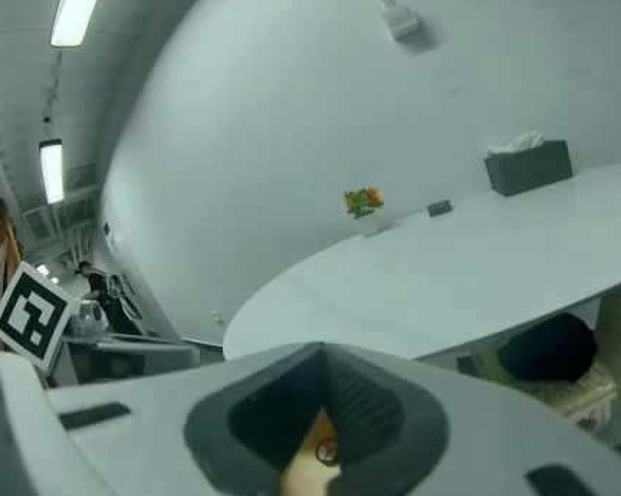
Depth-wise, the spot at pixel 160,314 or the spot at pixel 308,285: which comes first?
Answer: spot at pixel 308,285
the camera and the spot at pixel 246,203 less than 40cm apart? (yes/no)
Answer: no
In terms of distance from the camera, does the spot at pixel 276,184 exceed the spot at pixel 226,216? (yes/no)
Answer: no
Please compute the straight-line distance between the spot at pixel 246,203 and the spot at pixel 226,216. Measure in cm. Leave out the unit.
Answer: 17
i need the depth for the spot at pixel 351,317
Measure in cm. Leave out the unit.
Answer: 31
